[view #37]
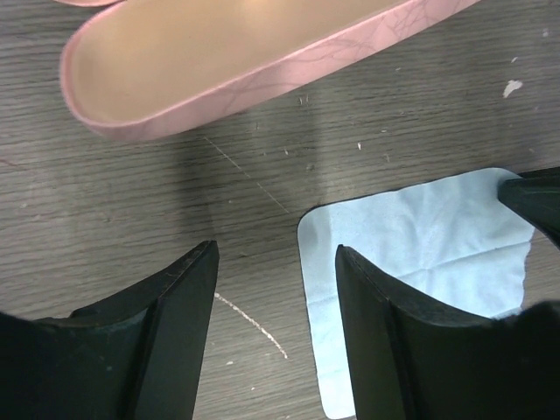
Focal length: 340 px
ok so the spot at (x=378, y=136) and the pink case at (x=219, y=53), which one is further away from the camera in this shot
Probably the spot at (x=378, y=136).
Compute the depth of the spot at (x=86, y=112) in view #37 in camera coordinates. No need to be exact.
Roughly 9 centimetres.
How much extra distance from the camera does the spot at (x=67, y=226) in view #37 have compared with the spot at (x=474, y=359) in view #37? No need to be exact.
Looks like 9 centimetres.
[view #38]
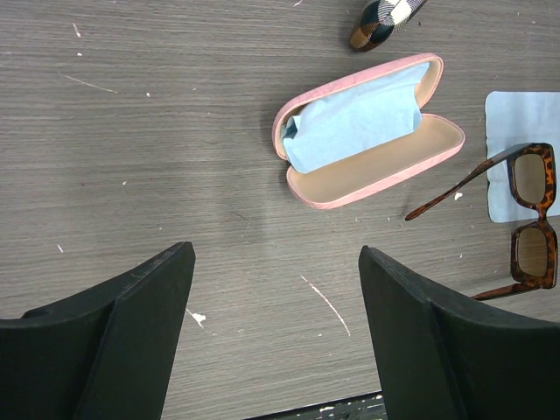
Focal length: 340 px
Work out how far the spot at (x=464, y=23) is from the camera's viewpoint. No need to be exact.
Roughly 34 centimetres.
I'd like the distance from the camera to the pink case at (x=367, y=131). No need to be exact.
That's 31 centimetres.
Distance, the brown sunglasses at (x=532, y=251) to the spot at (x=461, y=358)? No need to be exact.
37 centimetres or so.
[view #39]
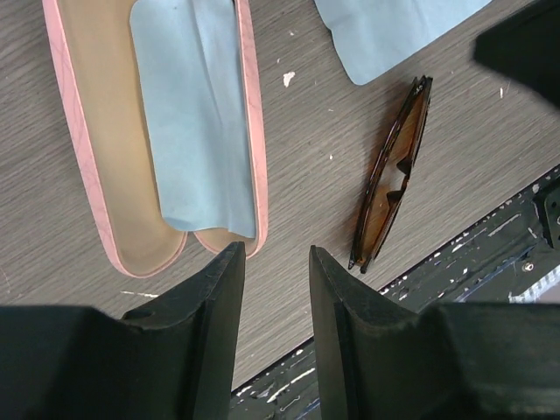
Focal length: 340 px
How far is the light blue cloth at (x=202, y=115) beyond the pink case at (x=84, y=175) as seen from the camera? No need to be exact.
Something like 4 centimetres.
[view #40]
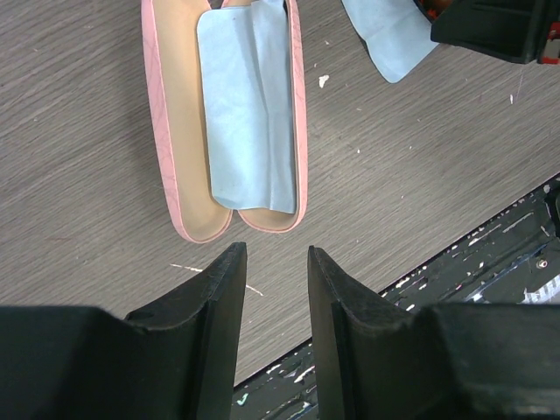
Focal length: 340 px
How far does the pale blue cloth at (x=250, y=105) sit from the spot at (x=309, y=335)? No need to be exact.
It's about 20 centimetres.
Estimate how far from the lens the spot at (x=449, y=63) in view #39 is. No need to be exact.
Close to 26 centimetres.
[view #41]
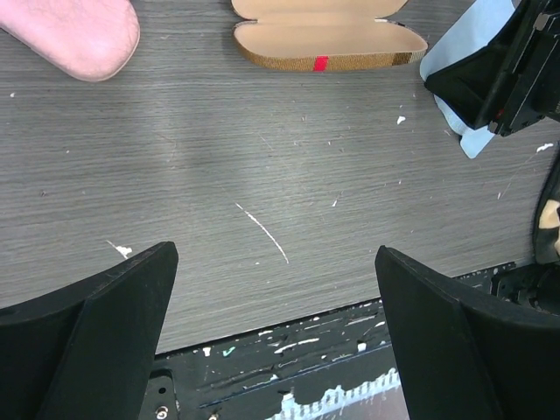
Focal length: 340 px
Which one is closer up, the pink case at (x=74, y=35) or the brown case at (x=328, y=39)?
The pink case is in front.
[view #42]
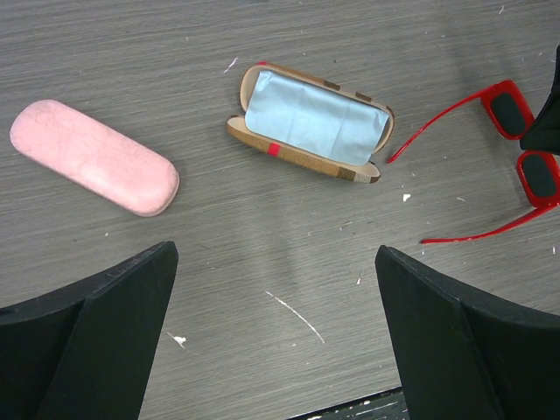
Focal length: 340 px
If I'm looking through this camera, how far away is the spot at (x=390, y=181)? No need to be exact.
38 centimetres, roughly.
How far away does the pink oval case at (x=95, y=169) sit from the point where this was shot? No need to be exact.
It's roughly 31 centimetres from the lens.
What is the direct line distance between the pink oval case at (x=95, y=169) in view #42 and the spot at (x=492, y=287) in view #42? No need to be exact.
Roughly 43 centimetres in a straight line.
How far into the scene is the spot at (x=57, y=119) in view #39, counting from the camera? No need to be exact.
I'd estimate 20 centimetres.
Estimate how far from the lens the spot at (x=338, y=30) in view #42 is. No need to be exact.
It's 39 centimetres away.
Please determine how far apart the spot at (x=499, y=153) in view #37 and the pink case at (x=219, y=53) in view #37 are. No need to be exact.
Roughly 15 centimetres in a straight line.
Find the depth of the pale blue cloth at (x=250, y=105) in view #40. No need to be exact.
Estimated at 24 centimetres.
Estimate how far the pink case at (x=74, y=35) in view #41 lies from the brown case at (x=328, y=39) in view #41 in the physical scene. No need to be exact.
About 18 centimetres apart.
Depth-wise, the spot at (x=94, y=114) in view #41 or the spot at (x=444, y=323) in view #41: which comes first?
The spot at (x=444, y=323) in view #41 is nearer the lens.
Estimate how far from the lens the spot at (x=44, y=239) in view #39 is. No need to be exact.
Around 21 centimetres.
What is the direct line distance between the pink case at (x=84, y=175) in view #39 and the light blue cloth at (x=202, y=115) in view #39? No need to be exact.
The distance is about 7 centimetres.
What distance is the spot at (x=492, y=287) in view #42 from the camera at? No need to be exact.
The spot at (x=492, y=287) in view #42 sits about 38 centimetres away.
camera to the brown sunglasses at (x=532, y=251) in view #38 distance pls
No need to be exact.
It's about 36 centimetres away.
